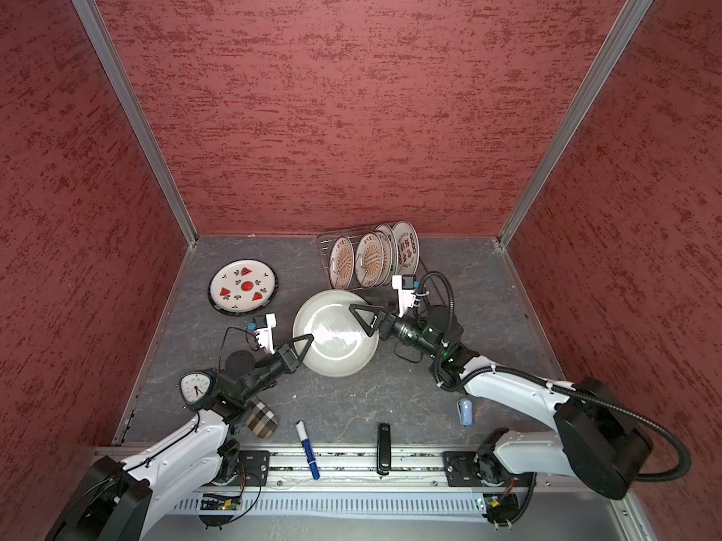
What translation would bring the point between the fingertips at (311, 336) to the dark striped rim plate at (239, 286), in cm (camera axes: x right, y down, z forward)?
-25.7, -10.4, 29.1
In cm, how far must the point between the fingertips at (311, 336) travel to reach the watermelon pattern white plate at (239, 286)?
40.2
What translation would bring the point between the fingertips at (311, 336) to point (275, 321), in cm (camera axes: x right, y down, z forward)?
-8.1, -4.2, -4.2
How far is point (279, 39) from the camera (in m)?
0.77
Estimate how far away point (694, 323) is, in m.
0.62
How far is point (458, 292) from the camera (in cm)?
109.8
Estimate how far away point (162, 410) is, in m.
0.84
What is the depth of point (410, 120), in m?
0.93
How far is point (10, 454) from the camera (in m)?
0.57
